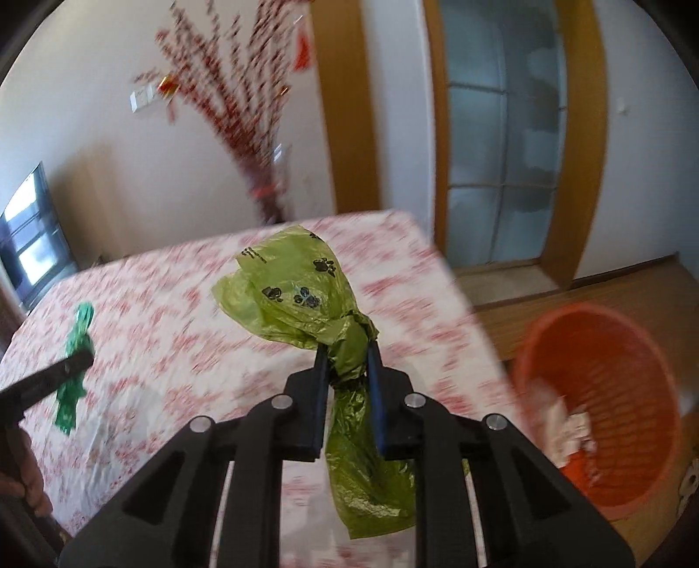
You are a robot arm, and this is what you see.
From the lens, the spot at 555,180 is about 45.7 inches away.
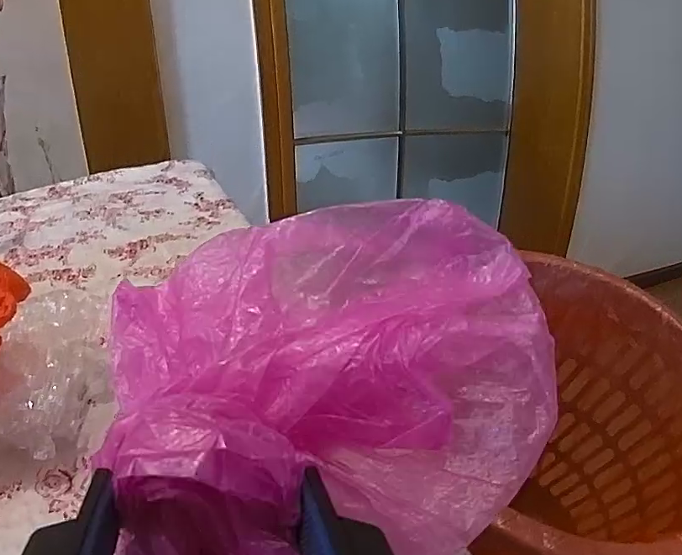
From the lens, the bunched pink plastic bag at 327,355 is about 5.2 inches away.
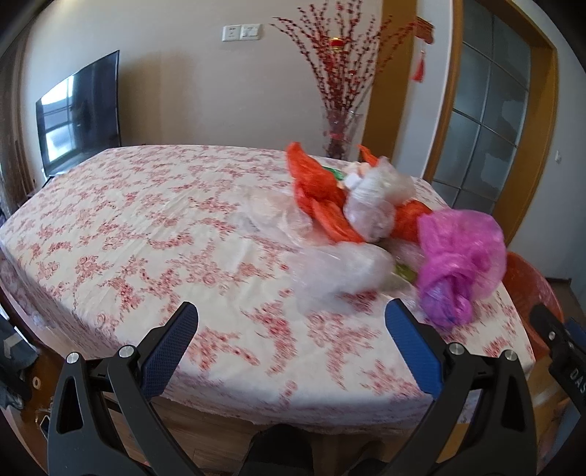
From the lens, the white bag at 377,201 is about 9.7 inches away.
